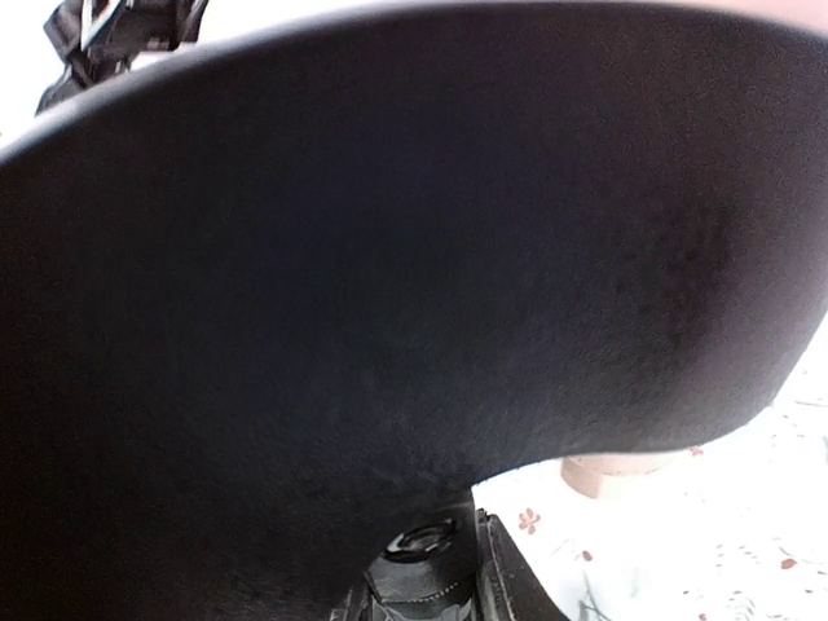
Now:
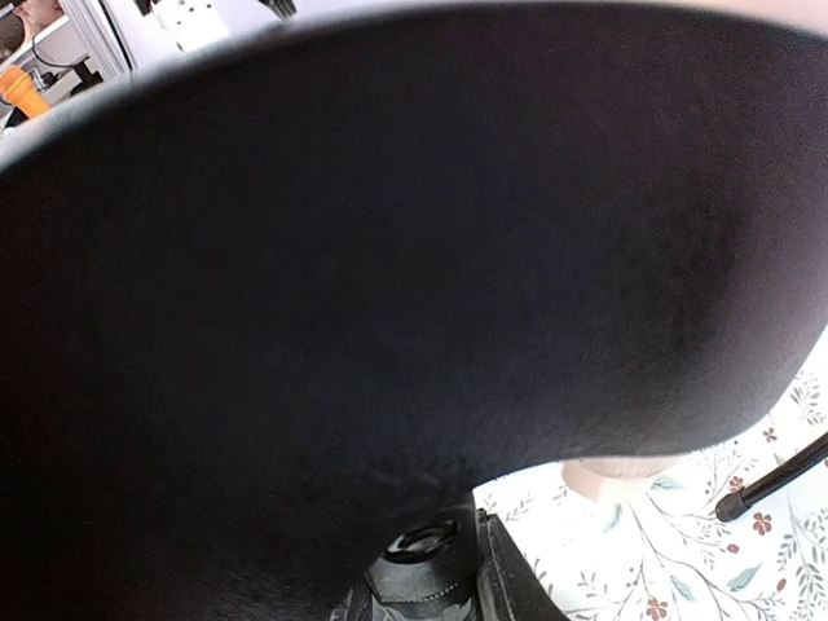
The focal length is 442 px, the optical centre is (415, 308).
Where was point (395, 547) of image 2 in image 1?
on the gripper
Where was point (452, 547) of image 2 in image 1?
on the gripper
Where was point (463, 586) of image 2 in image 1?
on the gripper
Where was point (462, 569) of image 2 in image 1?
on the gripper
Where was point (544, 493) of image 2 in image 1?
hidden
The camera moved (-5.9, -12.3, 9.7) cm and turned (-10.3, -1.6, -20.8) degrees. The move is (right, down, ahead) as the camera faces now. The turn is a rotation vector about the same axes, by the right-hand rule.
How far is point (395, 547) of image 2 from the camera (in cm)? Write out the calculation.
Same point in image 1: it moves with the camera, so can't triangulate
Depth by eye ≈ 6.7 cm
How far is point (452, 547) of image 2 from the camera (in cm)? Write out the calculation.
Same point in image 1: it moves with the camera, so can't triangulate
Depth by eye ≈ 6.4 cm
